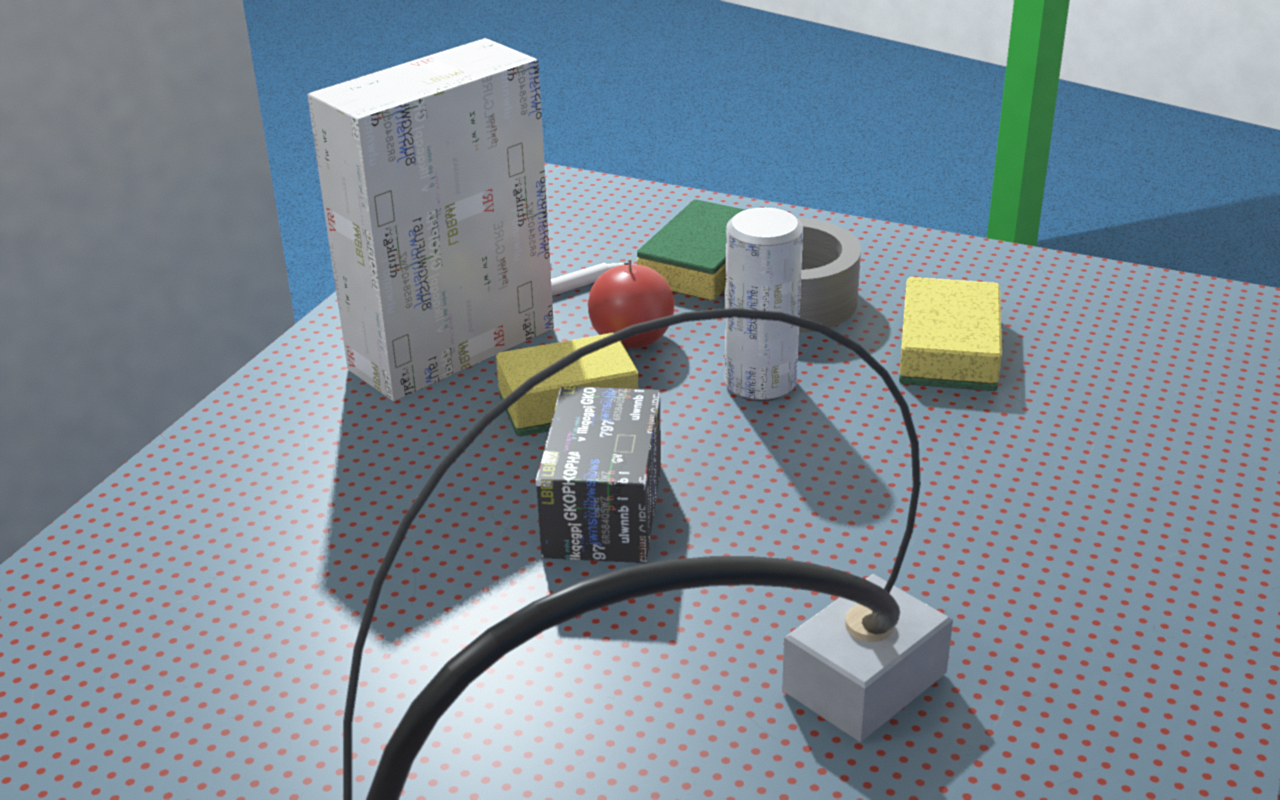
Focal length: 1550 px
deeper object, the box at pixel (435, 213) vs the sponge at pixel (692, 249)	The sponge.
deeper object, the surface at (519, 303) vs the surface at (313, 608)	The surface at (519, 303).
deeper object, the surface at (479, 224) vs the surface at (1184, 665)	The surface at (479, 224).
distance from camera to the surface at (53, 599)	956 millimetres.
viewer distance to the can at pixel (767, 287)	1071 millimetres.
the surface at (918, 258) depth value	1307 millimetres.
